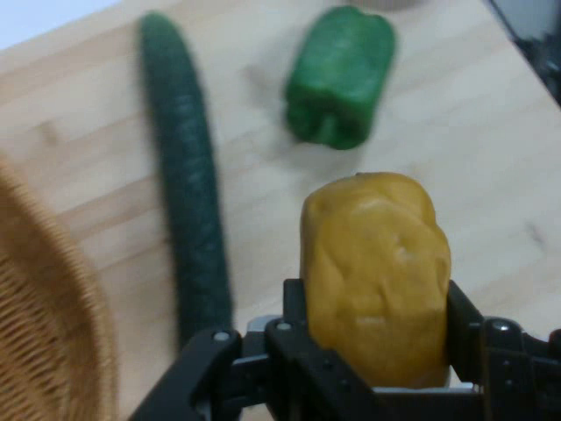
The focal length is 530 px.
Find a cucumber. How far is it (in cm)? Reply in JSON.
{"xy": [186, 201], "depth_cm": 34.1}
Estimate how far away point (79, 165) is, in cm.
37.4
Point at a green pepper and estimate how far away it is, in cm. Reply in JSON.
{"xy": [340, 74], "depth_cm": 33.5}
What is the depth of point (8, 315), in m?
0.337
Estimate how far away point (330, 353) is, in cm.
11.5
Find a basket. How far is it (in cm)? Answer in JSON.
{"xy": [39, 333], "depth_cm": 33.4}
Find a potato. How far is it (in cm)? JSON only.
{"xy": [375, 274], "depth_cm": 15.0}
